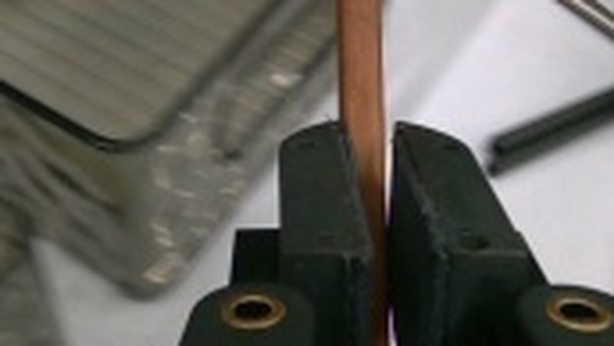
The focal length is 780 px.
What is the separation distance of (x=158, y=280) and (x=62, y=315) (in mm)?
30

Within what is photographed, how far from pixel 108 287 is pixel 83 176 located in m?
0.056

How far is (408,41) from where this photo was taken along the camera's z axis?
0.998 ft

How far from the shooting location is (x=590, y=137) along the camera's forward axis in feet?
0.932

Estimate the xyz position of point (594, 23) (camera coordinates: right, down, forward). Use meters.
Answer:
(0.119, -0.062, 0.320)

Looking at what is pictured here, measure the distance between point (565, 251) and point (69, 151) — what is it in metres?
0.161

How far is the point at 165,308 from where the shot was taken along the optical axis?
0.753 ft

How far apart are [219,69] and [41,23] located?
0.136 m

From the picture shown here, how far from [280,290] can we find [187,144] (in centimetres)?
12.0

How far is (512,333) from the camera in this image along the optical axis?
0.072 m

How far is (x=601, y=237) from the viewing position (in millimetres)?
259

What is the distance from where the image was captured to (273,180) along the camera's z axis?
0.851 ft

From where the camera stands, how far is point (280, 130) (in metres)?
0.249

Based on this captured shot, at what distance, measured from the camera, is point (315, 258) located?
0.075 metres

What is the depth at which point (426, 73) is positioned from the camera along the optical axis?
0.295 meters

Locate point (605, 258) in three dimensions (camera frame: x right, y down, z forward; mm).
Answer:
(97, 28, 255)

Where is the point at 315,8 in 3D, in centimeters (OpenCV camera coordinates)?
(0.3, -4.8, 22.5)
